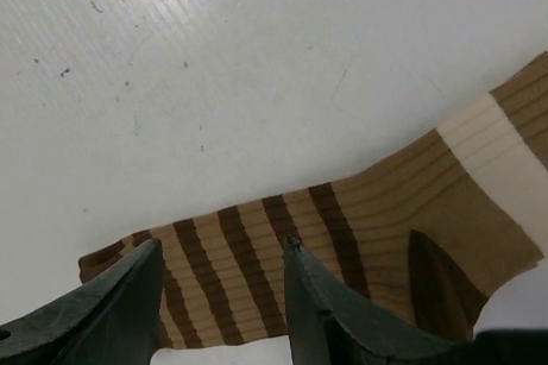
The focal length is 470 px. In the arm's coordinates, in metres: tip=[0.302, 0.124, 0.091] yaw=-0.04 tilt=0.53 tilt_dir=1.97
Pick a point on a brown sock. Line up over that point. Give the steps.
Brown sock: pixel (502, 189)
Spot straight below the gripper: (270, 167)
Error right in the picture ≈ 0.099 m
Error up in the picture ≈ 0.002 m
Picture right, in the arm's axes = (cos(yaw), sin(yaw)) = (cos(-0.04), sin(-0.04)) = (0.999, -0.040)
Picture up, in the arm's axes = (-sin(yaw), cos(yaw)) = (0.040, 0.999)
Move = error right * picture right + error up * picture up = 0.099 * (0.999, -0.040) + 0.002 * (0.040, 0.999) = (0.099, -0.002) m
Goal = tip + move = (0.302, 0.124) + (0.099, -0.002) = (0.401, 0.122) m
Length of the move = sqrt(0.099^2 + (-0.002)^2) = 0.099 m
Lined up already (within 0.02 m)? 0.099 >= 0.02, so no
